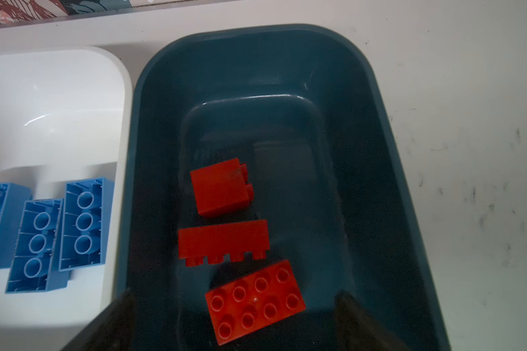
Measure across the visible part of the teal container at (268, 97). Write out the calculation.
Physical span ≈ 16.6 cm
Edge pixels: (123, 200), (411, 201)
Span in pixels = √((411 − 123)² + (201 − 200)²) = 288 px
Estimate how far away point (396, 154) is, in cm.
13.4
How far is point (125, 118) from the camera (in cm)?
15.1
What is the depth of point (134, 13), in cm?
27.2
